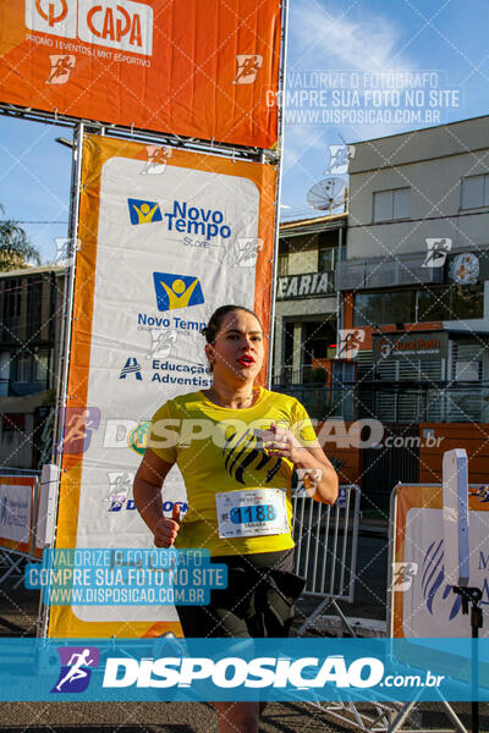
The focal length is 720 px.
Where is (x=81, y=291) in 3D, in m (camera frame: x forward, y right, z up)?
(5.10, -1.16, 0.54)

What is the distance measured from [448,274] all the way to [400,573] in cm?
2257

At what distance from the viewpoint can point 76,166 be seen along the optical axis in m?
5.07

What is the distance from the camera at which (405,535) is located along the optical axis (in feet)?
14.7

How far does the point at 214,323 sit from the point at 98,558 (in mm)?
2623

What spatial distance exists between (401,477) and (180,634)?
43.9 ft

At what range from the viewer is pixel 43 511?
4902mm

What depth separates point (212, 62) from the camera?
216 inches

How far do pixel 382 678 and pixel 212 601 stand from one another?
233 cm

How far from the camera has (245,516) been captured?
9.11 ft

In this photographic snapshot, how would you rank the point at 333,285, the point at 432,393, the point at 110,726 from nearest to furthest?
1. the point at 110,726
2. the point at 432,393
3. the point at 333,285

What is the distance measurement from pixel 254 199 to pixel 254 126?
59 cm

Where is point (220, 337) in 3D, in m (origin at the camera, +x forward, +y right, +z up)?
(3.06, -0.10, 0.12)

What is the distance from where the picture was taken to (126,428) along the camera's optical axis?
17.0 ft

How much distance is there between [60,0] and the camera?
5.03 metres

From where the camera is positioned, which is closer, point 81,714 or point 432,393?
point 81,714

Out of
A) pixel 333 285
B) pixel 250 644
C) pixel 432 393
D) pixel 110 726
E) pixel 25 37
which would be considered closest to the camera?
pixel 250 644

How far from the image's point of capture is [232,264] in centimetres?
558

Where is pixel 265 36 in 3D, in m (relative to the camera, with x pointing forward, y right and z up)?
(5.68, 0.17, 2.62)

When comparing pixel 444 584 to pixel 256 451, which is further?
pixel 444 584

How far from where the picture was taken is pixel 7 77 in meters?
4.90

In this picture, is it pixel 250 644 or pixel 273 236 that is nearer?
pixel 250 644

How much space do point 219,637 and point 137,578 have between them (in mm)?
2685
